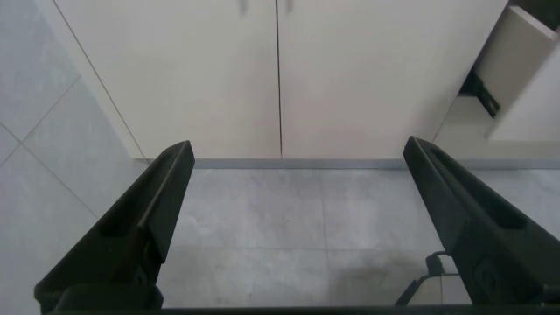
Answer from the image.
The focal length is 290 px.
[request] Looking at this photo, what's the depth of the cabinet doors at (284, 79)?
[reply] 25.9 inches from the camera.
